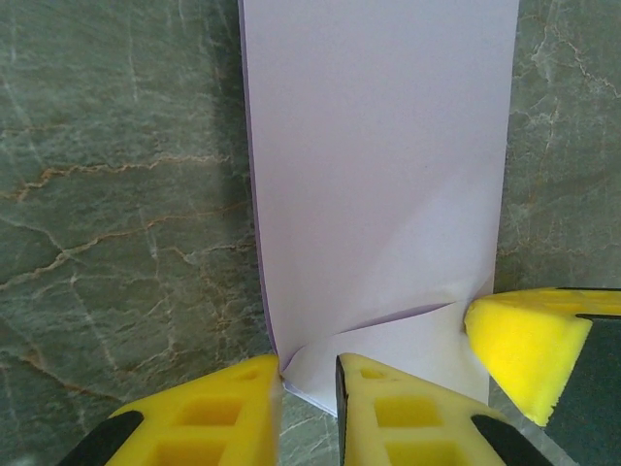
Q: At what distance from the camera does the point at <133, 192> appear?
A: 8.0 cm
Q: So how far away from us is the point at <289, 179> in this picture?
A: 9.5 cm
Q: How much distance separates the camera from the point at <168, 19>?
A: 7.7 cm
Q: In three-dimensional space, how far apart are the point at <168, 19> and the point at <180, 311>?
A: 6.3 cm
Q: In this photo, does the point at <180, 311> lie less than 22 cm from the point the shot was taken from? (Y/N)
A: Y
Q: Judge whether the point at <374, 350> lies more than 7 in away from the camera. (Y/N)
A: N
